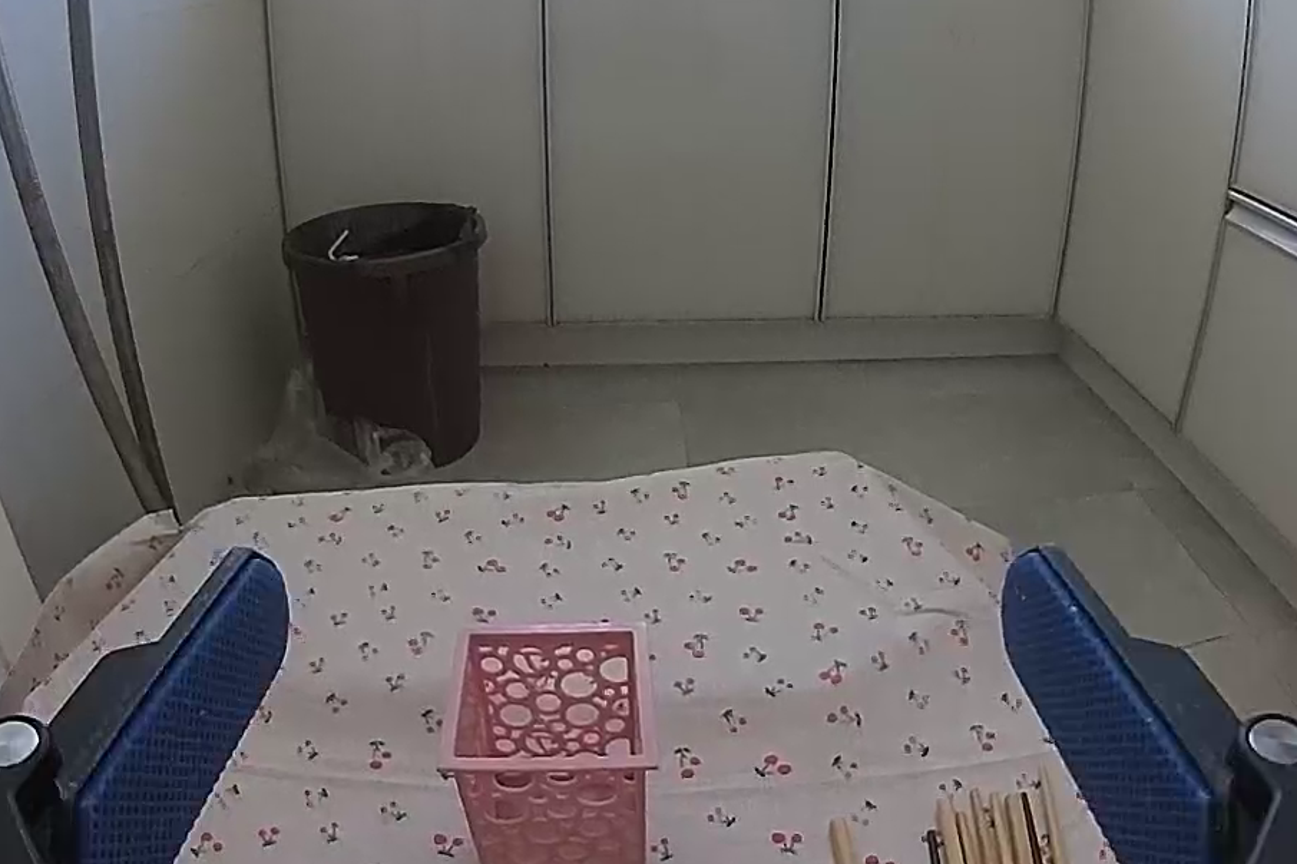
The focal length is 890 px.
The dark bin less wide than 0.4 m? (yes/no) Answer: yes
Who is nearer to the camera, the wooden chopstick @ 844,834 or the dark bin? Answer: the wooden chopstick
